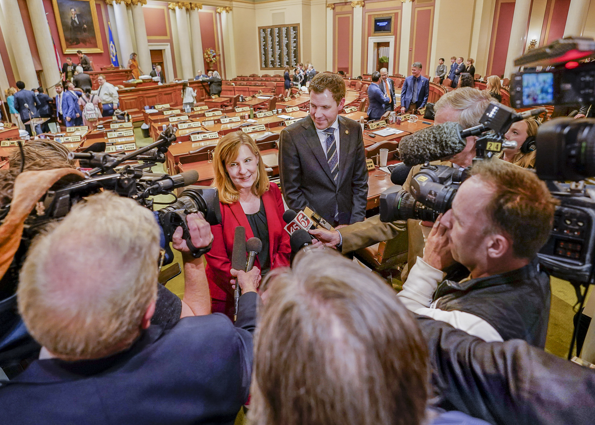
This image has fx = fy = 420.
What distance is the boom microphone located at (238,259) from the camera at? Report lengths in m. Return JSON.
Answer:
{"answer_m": 1.31}
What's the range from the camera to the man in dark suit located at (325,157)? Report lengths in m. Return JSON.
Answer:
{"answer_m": 2.14}
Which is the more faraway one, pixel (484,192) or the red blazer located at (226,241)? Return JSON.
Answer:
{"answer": "red blazer located at (226,241)"}
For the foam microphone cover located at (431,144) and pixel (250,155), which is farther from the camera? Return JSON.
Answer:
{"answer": "pixel (250,155)"}
